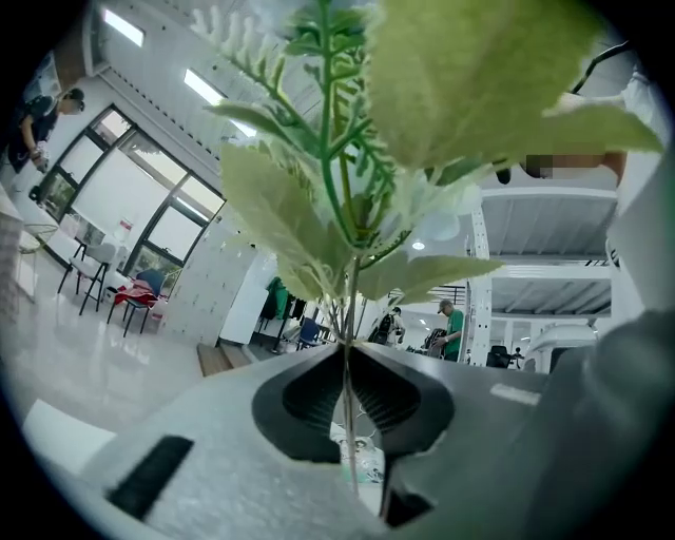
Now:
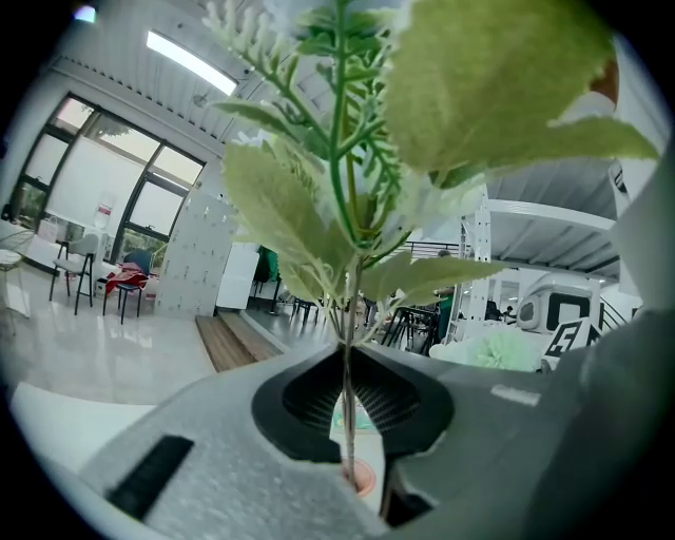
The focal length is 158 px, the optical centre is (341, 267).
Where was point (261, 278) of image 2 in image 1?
[267, 315]
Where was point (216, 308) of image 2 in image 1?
[219, 339]
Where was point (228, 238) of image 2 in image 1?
[240, 273]
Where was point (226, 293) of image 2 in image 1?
[231, 326]
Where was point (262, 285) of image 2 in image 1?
[267, 322]
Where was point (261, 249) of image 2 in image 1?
[270, 286]
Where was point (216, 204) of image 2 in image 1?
[232, 238]
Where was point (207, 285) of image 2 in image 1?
[214, 315]
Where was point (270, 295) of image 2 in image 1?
[274, 333]
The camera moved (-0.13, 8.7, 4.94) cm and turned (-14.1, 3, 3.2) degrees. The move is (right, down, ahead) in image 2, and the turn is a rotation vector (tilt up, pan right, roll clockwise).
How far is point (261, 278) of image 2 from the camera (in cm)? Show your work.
In image 1: (267, 315)
Lens distortion: small
Without the rotation = (267, 315) rotated by (14.1, -3, -3.2) degrees = (262, 280)
Shift in y = 280 - 278 = 2 px, too small to triangulate
Estimated depth ≈ 295.1 cm
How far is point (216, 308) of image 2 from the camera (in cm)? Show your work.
In image 1: (219, 339)
Lens distortion: too large to triangulate
Estimated depth ≈ 219.0 cm
